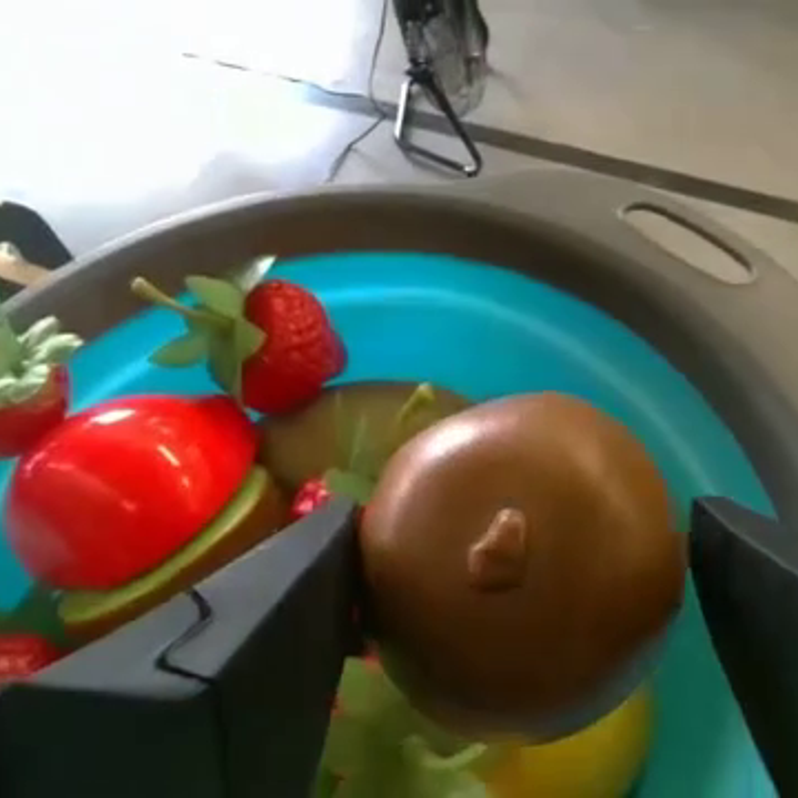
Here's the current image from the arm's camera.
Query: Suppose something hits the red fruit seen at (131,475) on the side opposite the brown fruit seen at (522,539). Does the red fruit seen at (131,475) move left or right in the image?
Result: right
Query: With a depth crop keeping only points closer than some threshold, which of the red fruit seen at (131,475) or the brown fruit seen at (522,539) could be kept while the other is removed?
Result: the brown fruit
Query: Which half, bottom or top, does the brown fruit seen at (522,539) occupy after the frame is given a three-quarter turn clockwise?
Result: top
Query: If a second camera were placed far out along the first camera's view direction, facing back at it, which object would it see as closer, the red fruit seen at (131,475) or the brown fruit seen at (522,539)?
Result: the red fruit
